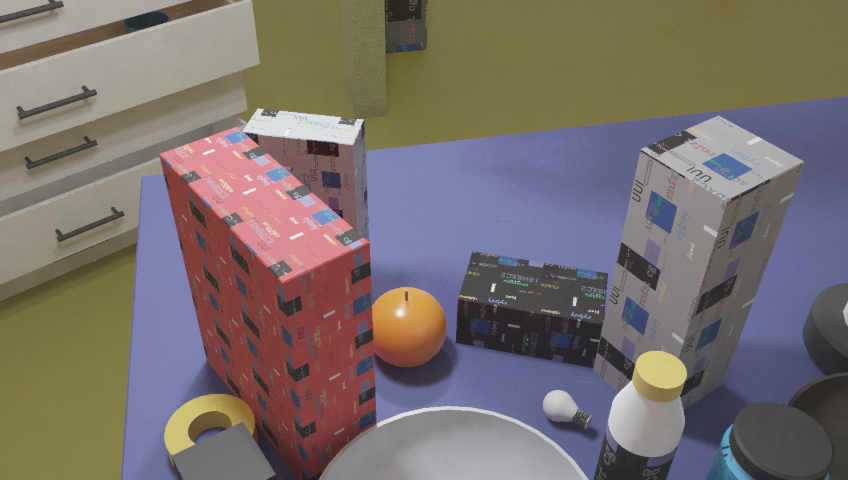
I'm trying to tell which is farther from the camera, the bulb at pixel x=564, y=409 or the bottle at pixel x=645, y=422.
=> bulb
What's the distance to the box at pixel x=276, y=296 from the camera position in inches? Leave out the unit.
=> 18.3
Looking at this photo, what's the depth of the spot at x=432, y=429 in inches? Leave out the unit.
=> 22.7
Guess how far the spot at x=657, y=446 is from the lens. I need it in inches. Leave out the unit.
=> 19.7
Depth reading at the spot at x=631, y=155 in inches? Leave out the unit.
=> 36.3
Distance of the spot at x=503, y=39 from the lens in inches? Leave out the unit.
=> 112.8
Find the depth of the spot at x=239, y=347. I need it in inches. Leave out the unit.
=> 22.6
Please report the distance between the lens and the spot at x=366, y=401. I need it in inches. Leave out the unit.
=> 22.1
